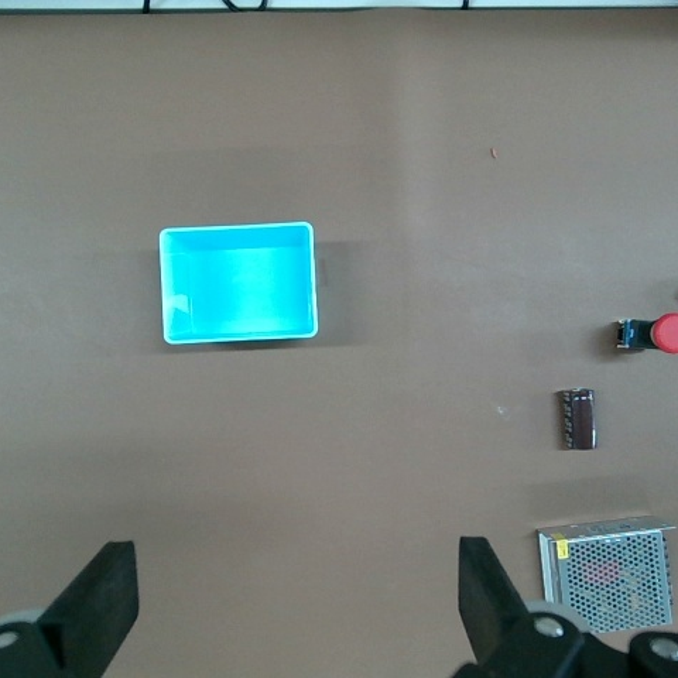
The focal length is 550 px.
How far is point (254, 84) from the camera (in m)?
0.581
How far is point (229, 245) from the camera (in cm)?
56.3
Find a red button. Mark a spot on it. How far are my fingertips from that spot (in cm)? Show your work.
Where the fingertips would meet: pixel (300, 552), depth ≈ 16.4 cm
Red button: pixel (674, 331), depth ≈ 50.9 cm
Forward = object depth − fingertip depth = 50.9 − 16.4 = 34.5 cm
Right of the fingertips ≈ 32.8 cm
Down from the fingertips ≈ -7.5 cm
Straight-line distance = √(forward² + right² + down²) = √(34.5² + 32.8² + (-7.5)²) = 48.2 cm
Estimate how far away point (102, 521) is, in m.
0.572
